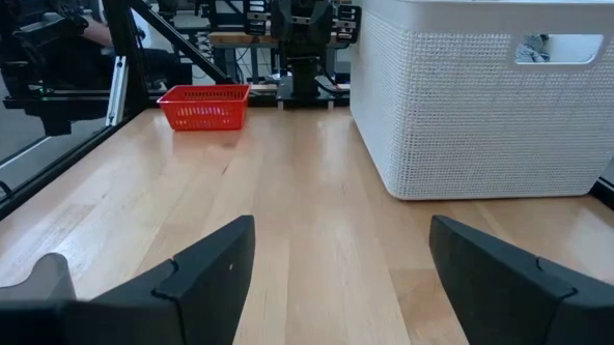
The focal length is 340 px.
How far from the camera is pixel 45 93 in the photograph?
0.744 metres

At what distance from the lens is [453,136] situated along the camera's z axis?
353 mm

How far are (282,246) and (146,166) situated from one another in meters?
0.275

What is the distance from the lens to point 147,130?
0.621m

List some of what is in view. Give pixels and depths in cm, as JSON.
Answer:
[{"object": "basket", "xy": [205, 106], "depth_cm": 58.8}]

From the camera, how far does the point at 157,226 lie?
36.8 centimetres

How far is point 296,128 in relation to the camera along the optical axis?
62.1 centimetres

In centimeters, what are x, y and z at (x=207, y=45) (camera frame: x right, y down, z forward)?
(-57.3, -74.0, 196.1)

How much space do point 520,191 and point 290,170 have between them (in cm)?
29.3

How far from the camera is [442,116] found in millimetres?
340

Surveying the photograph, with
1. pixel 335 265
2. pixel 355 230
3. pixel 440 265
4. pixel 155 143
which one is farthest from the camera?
pixel 155 143

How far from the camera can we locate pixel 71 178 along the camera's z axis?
1.525 feet

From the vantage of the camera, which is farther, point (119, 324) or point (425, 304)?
point (425, 304)

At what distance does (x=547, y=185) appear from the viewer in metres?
0.398

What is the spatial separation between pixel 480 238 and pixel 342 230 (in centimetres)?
27.9

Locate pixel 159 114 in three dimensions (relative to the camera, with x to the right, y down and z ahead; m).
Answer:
(-0.303, -0.119, 0.696)

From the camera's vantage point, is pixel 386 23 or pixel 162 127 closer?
pixel 386 23

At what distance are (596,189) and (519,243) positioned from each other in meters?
0.177
